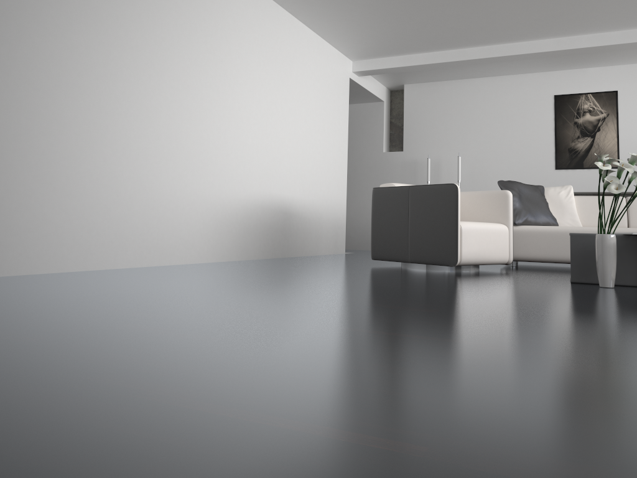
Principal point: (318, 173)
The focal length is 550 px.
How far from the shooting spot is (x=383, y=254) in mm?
4524

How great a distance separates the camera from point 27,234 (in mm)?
2933

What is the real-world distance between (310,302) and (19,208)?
175cm

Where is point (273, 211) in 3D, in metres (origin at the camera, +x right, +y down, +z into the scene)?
(-0.44, 0.37, 5.29)

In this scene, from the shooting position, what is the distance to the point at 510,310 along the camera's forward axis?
2.10m

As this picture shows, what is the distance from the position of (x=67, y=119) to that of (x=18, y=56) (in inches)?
17.0

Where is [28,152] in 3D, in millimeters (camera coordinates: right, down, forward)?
(-1560, -113, 2951)

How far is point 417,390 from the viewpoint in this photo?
1.00 meters

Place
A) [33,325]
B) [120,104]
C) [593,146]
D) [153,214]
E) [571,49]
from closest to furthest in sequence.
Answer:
[33,325] → [120,104] → [153,214] → [571,49] → [593,146]

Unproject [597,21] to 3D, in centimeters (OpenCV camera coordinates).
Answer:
(287, -156, 563)

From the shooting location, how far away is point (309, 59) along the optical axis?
238 inches

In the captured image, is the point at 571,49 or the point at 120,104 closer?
the point at 120,104

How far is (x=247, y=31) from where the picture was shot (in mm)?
4935

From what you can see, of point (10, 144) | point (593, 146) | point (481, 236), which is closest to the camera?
point (10, 144)

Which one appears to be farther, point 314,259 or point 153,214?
point 314,259

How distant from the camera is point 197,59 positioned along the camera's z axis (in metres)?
4.27

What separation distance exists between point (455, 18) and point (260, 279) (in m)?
3.81

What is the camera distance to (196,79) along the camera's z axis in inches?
168

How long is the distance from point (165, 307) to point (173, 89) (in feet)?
7.95

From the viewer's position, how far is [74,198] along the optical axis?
126 inches

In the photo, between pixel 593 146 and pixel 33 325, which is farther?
pixel 593 146

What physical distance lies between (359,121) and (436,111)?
1.21 metres

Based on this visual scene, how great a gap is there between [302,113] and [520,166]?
334 centimetres
